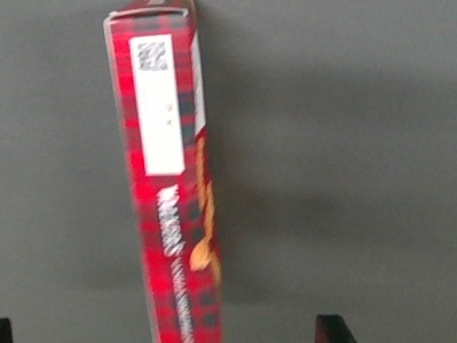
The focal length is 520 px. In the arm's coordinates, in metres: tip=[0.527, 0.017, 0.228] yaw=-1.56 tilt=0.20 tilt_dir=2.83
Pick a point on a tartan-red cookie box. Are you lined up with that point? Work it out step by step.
Tartan-red cookie box: at (151, 36)
Where the gripper would land: (189, 168)
Error right in the picture ≈ -0.018 m
Error up in the picture ≈ 0.070 m
Picture right, in the arm's axes = (cos(yaw), sin(yaw)) = (cos(-1.56), sin(-1.56)) = (0.011, -1.000)
Picture up, in the arm's axes = (-sin(yaw), cos(yaw)) = (1.000, 0.011)
Move = error right × picture right + error up × picture up = -0.018 × (0.011, -1.000) + 0.070 × (1.000, 0.011) = (0.070, 0.019) m
Target = tip + move = (0.527, 0.017) + (0.070, 0.019) = (0.597, 0.036) m
Length of the move = √(0.070² + 0.019²) = 0.073 m
Lined up (within 0.02 m)? 0.073 ≥ 0.02, so no
